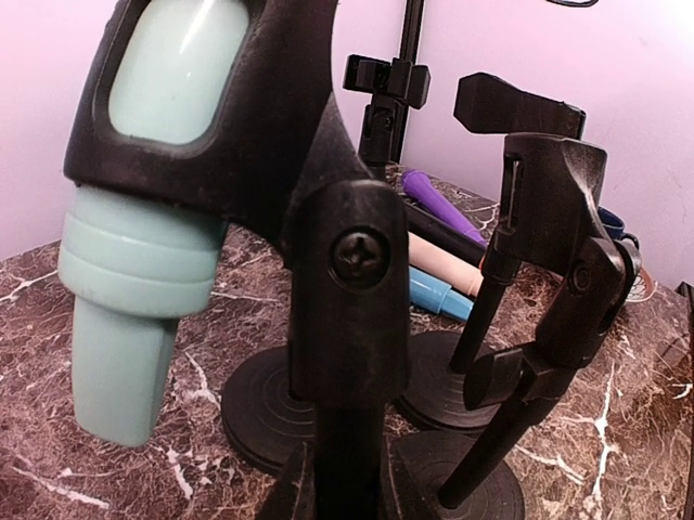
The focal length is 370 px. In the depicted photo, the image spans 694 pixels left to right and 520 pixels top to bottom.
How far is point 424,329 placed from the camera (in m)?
0.344

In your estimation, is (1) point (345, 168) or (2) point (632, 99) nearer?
(1) point (345, 168)

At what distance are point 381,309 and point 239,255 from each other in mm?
382

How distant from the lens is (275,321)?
334mm

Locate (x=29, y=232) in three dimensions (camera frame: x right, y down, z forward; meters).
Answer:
(-0.428, -0.041, 0.393)

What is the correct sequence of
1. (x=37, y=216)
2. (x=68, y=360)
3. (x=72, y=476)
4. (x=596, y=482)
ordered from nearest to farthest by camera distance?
(x=72, y=476)
(x=596, y=482)
(x=68, y=360)
(x=37, y=216)

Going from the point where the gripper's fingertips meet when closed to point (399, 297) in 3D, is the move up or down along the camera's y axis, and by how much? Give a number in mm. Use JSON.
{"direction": "up", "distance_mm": 48}

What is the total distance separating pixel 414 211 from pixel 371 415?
452 mm

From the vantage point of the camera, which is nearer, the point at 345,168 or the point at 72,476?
the point at 345,168

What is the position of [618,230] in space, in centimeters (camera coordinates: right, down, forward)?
(36.8, -4.1, 39.0)

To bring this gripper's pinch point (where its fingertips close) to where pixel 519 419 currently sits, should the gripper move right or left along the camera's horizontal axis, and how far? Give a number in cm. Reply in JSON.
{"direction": "right", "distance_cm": 6.8}

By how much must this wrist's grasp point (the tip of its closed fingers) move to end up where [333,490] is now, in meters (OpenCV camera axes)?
(-0.003, -0.003, -0.020)

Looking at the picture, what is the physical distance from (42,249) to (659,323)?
0.841 meters

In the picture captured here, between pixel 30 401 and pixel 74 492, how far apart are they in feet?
0.310

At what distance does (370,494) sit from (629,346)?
0.430m

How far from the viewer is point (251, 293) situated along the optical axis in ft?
1.198

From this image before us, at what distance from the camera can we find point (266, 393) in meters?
0.241

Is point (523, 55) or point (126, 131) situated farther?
point (523, 55)

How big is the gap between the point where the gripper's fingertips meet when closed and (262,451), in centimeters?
14.0

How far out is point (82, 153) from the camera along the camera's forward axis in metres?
0.048

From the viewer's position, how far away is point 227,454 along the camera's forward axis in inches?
8.44

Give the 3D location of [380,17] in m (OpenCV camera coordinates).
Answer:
(0.091, -0.525, 0.680)

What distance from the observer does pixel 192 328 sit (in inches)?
12.24

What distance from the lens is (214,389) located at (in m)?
0.259

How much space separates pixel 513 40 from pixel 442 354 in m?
0.664

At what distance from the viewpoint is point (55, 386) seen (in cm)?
22.7

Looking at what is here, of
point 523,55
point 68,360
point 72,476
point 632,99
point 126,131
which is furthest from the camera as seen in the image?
point 523,55
